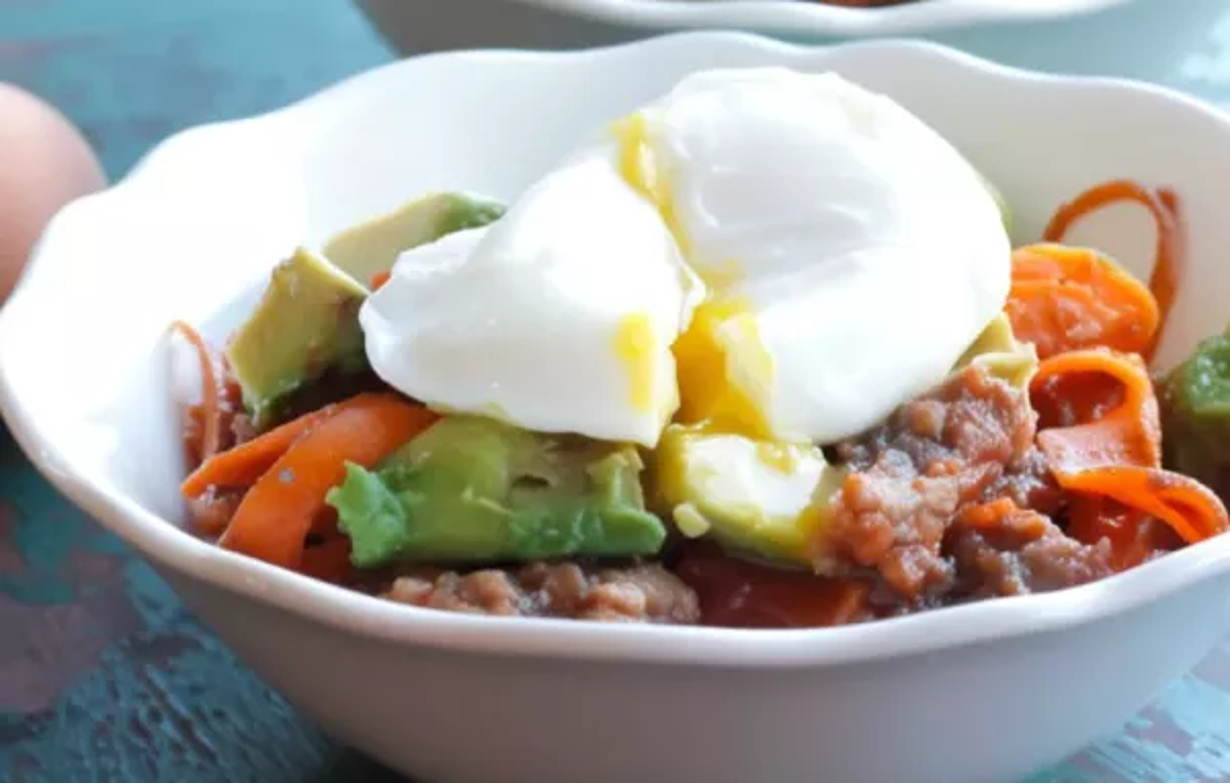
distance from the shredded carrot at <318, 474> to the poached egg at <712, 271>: 5 cm.
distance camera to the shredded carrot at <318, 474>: 30 cm.
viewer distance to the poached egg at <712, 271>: 31 cm.
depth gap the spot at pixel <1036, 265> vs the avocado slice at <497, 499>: 5 cm.
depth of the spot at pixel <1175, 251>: 36 cm.
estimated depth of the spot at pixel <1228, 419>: 32 cm.
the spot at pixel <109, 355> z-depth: 33 cm.
